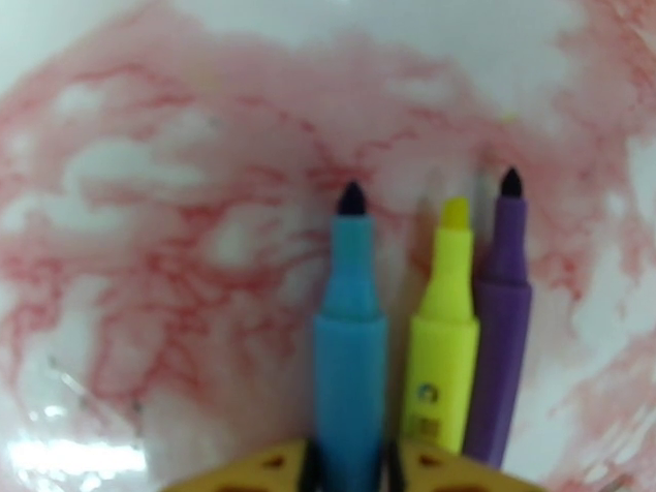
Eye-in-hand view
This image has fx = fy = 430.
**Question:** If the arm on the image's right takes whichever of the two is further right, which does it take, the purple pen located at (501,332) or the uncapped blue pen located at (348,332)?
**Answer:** The purple pen

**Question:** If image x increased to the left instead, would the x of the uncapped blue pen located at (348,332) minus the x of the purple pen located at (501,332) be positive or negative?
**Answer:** Positive

